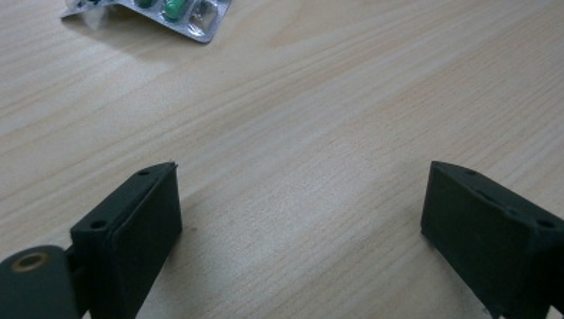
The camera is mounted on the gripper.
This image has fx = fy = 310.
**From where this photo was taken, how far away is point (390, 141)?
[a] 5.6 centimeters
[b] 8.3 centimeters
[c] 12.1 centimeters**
c

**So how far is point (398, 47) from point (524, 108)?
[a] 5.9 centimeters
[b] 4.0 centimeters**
a

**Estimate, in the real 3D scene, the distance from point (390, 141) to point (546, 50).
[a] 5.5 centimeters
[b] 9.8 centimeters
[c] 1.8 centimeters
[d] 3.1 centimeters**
b

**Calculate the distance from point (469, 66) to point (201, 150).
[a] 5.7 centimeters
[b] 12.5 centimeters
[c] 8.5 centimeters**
b

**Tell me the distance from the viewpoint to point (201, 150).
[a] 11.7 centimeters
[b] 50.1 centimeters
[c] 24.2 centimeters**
a

